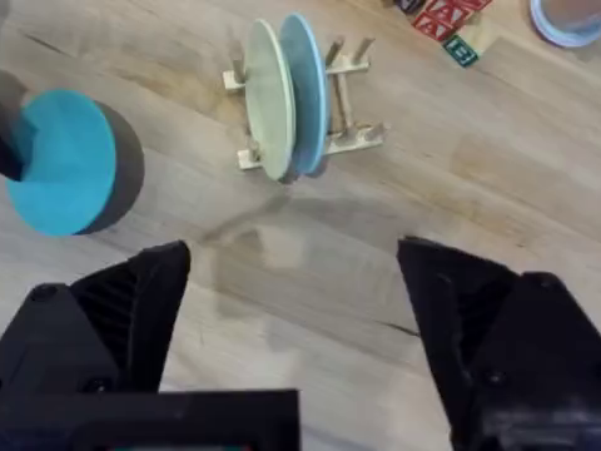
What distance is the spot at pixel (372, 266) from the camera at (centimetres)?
41.5 cm
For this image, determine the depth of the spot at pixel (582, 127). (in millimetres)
439 mm
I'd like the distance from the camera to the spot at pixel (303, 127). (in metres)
0.323 m
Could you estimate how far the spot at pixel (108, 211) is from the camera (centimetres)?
38.1 cm
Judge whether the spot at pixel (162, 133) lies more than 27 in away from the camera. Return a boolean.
False
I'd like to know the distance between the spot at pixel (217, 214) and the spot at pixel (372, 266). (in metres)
0.146 m
